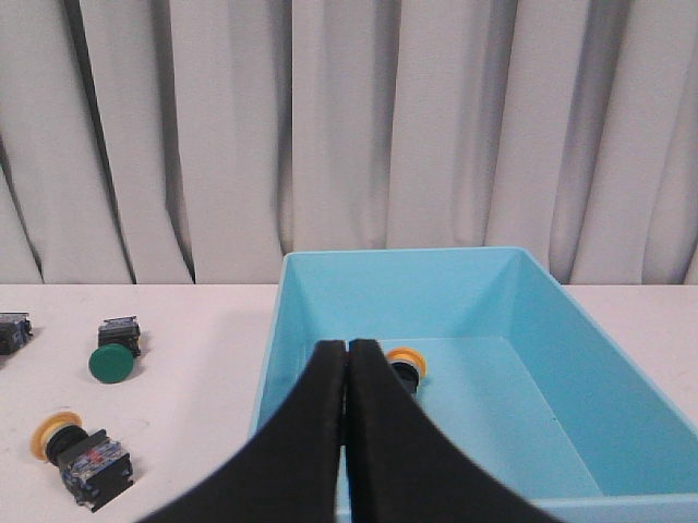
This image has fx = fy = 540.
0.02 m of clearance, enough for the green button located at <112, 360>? no
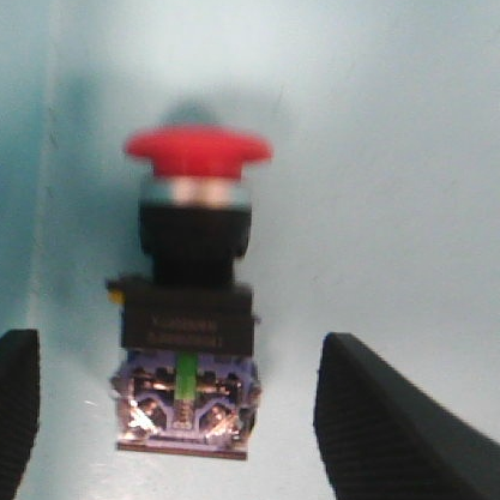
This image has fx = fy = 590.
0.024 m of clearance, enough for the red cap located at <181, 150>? yes
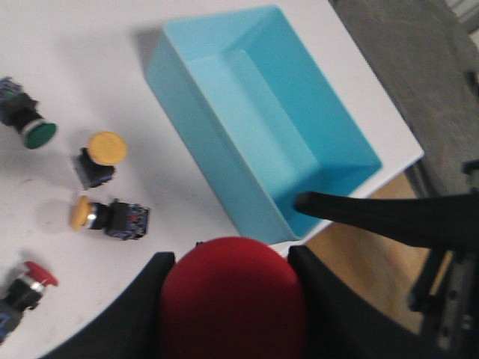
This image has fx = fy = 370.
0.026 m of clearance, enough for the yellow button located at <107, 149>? no
